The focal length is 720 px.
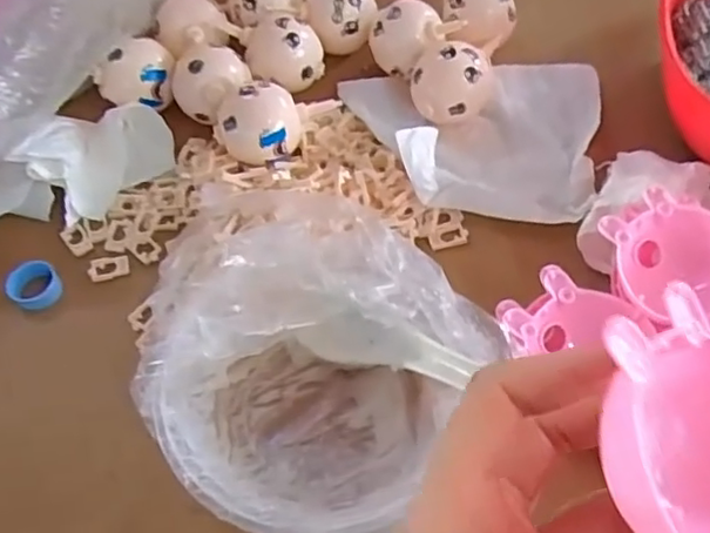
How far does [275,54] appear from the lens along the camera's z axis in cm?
45.7

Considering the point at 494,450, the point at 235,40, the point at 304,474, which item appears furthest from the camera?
the point at 235,40

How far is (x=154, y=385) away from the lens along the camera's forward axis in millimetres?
332

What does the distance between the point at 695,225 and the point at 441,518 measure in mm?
233

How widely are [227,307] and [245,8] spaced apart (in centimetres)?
23.2

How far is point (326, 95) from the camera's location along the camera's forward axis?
475mm

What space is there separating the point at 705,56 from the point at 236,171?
0.293 meters

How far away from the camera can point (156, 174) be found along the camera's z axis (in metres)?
0.456

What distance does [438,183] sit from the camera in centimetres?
41.6

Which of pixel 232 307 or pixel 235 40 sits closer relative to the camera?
pixel 232 307

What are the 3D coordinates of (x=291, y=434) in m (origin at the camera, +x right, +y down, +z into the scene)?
(-0.031, 0.083, 0.355)

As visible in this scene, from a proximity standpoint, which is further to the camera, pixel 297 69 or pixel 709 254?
pixel 297 69

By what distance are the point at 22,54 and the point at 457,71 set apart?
236 millimetres

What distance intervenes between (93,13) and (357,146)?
0.539ft

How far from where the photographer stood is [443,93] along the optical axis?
1.412 feet

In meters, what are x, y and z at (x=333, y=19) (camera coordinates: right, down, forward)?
(-0.014, -0.160, 0.467)

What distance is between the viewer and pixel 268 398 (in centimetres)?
36.8

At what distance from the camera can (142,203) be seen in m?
0.441

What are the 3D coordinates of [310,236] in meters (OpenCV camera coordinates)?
(-0.023, -0.015, 0.368)

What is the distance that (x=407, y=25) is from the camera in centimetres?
45.5

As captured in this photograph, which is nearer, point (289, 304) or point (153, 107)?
point (289, 304)

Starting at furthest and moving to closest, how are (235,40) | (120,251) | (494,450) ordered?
1. (235,40)
2. (120,251)
3. (494,450)

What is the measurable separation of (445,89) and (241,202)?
13.8cm
